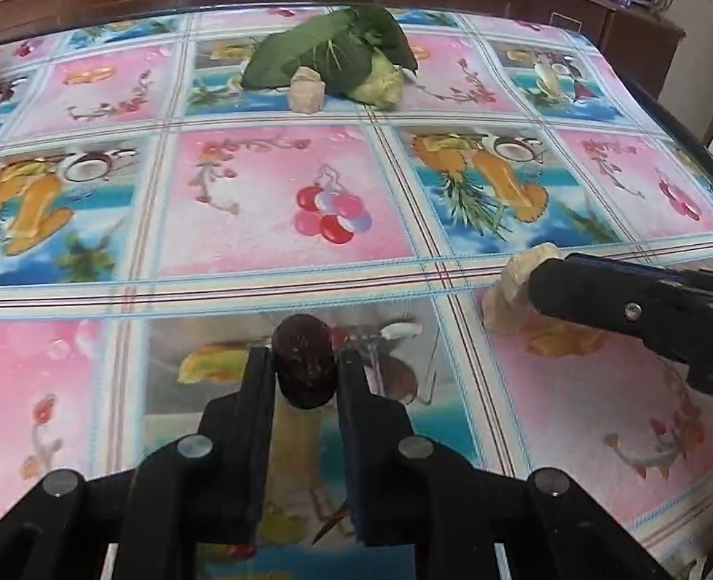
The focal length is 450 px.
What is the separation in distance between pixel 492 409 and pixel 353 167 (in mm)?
160

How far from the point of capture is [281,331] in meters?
0.125

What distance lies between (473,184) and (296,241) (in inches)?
4.66

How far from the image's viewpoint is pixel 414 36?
38.4 centimetres

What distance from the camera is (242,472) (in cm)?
7.7

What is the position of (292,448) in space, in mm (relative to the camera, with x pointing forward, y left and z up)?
(154, 22, -57)

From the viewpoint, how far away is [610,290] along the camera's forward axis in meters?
0.118

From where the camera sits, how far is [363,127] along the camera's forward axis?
0.957 ft

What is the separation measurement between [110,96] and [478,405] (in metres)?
0.340

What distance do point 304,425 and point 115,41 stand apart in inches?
15.68

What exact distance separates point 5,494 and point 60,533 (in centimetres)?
11.4

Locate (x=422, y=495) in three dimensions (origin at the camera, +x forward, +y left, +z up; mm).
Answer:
(75, -13, -37)

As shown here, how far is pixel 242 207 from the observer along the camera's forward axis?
0.745 ft

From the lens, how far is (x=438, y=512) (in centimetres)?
6.6

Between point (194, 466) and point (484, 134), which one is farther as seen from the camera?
point (484, 134)

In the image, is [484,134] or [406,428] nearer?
[406,428]

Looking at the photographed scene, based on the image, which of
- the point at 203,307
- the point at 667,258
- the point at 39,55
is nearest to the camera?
the point at 203,307

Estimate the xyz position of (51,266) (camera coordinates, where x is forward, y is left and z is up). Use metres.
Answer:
(0.187, 0.151, 0.009)

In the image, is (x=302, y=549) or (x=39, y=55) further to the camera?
(x=39, y=55)

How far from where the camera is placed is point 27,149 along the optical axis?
24.4 centimetres

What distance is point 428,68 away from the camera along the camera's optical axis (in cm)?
36.1

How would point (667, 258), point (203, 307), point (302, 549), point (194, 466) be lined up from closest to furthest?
1. point (194, 466)
2. point (302, 549)
3. point (203, 307)
4. point (667, 258)

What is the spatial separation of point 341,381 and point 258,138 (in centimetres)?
20.6
